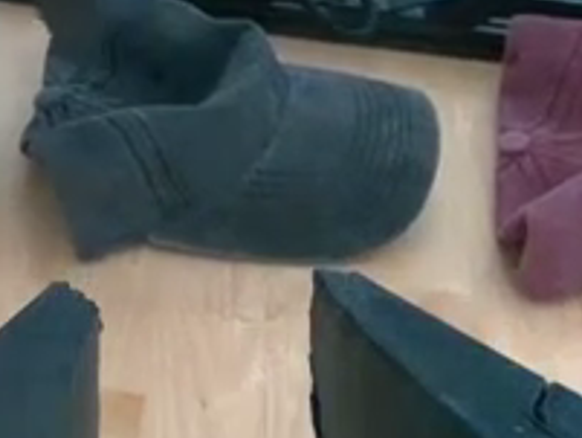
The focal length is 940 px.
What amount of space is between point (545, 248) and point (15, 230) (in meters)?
0.230

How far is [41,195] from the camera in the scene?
0.432 meters

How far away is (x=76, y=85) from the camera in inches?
18.18

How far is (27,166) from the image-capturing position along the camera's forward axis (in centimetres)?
44.6

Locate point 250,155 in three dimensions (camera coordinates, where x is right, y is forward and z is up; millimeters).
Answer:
(-19, 420, 29)

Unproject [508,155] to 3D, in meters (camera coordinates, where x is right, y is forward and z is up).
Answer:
(0.106, 0.501, 0.033)

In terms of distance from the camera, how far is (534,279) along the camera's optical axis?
1.431 ft

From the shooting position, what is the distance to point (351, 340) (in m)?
0.094

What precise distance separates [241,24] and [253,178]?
8.8 cm

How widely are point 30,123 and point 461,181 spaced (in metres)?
0.219

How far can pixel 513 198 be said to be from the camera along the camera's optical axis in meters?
0.477

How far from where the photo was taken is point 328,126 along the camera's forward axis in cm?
44.2

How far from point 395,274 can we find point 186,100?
127mm

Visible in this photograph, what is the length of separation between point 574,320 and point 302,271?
117 millimetres

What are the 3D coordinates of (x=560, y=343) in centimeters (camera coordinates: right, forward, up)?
(10.9, 42.6, -5.1)

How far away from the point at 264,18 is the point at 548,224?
223mm

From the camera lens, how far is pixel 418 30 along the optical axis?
1.903 ft

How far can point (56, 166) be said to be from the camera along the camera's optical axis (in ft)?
1.275
